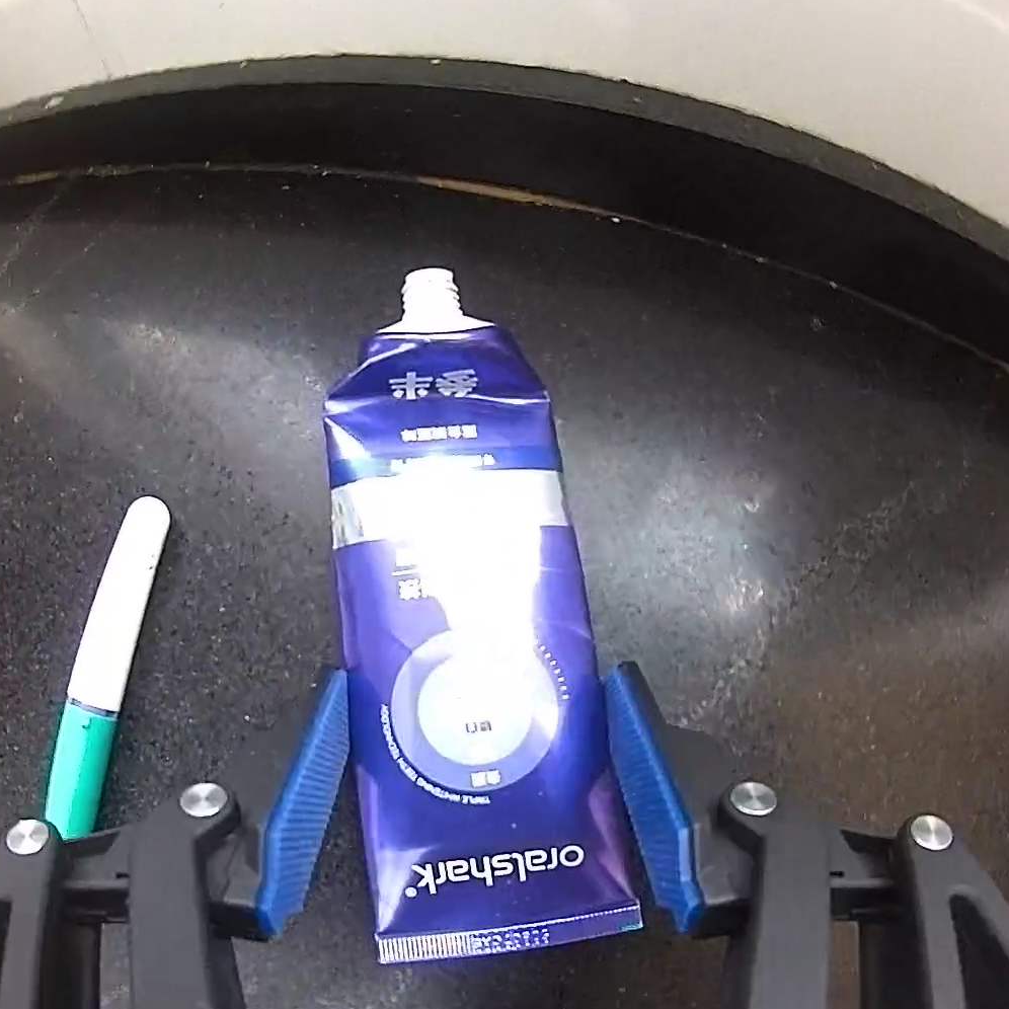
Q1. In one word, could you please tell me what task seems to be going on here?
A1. Grasping

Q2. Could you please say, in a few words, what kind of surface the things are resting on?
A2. A dark, speckled surface with a curved edge

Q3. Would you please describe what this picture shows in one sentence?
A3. A gripper with blue-lined jaws is positioned around an uncapped purple-blue Oralshark tube, with a white and green pen-like object lying to its left.

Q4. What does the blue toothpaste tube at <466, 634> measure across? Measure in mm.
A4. 47

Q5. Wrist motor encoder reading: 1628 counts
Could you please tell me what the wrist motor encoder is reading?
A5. The wrist motor encoder is reading 1628 counts.

